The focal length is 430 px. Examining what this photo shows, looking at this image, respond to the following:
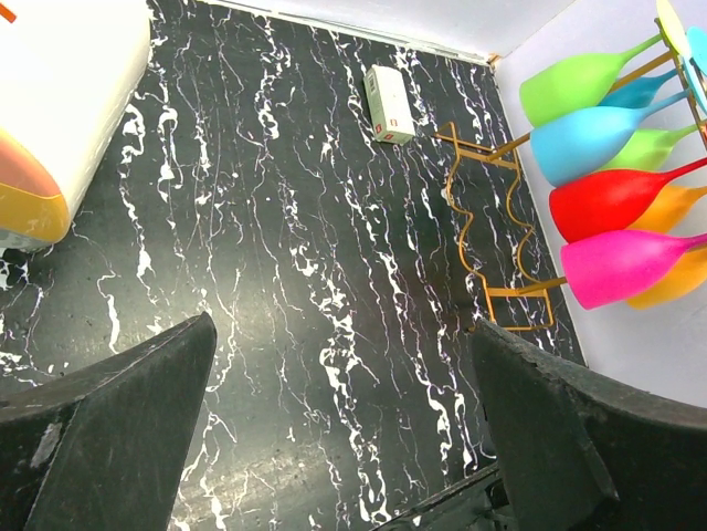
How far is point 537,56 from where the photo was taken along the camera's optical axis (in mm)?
875

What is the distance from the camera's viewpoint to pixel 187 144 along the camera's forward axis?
508 millimetres

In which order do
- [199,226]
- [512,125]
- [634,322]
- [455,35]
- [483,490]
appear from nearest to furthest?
[199,226] < [483,490] < [634,322] < [455,35] < [512,125]

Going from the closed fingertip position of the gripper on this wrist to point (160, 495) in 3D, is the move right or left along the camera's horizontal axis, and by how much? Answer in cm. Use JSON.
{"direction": "left", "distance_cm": 4.4}

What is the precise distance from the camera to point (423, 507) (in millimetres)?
541

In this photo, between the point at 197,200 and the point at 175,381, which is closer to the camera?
the point at 175,381

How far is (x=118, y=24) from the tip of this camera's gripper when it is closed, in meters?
0.277

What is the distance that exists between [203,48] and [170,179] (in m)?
0.197

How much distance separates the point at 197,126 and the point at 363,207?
24.4 cm

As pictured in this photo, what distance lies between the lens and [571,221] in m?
0.515

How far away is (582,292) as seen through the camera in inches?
19.52

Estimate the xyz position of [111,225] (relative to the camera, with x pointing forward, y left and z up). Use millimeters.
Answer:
(441, 240, 44)

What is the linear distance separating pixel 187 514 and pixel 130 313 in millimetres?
200

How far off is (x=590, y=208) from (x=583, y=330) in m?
0.408

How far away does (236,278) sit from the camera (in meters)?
0.495

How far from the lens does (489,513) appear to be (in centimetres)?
58.4

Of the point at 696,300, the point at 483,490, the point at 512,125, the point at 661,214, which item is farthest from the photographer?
the point at 512,125

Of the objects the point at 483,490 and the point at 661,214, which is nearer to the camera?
the point at 661,214

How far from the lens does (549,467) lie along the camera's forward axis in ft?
0.295

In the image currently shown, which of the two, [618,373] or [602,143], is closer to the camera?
[602,143]

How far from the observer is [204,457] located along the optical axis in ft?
1.403

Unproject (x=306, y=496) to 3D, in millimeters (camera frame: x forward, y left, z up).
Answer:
(469, 42, -247)

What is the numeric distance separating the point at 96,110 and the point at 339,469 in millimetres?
428

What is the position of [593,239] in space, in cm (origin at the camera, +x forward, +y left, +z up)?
(50.0, -28.9, 3.4)

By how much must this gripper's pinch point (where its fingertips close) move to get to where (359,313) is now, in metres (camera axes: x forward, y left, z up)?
(0.418, -0.020, -0.040)

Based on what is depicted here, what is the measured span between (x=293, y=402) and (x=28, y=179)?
0.338 meters

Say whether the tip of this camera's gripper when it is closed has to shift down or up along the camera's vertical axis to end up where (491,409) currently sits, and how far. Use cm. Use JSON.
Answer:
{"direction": "down", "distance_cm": 2.3}
